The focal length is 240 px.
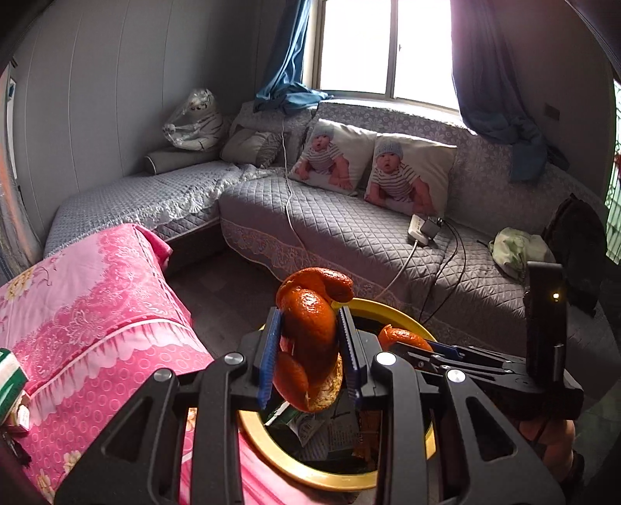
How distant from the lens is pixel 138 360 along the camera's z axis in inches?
7.66

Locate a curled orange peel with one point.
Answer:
[311, 342]

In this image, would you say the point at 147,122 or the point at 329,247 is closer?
the point at 329,247

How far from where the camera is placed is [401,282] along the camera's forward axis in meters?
0.621

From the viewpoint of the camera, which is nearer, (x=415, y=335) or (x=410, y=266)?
(x=415, y=335)

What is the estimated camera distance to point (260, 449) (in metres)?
0.164

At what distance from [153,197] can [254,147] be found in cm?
73.1

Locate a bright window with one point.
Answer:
[387,47]

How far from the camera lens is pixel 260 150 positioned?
1394mm

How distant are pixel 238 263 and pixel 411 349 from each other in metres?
1.201

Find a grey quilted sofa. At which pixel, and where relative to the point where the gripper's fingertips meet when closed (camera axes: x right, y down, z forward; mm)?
(349,229), offset (125, -108, 632)

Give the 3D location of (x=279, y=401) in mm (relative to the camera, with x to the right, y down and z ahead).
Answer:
(-38, 178, 245)

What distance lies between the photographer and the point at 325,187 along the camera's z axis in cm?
112.3

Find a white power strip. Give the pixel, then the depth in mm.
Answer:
(420, 229), 753 mm

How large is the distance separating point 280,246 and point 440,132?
967mm

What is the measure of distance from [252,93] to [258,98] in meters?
0.762

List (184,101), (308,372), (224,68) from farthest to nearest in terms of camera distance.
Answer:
1. (224,68)
2. (184,101)
3. (308,372)

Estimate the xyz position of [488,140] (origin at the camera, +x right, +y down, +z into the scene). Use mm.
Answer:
(865, -546, 826)

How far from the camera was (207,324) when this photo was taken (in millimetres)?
922

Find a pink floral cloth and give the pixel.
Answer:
[97,311]

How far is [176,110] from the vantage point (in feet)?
4.207

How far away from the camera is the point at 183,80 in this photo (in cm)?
135.5
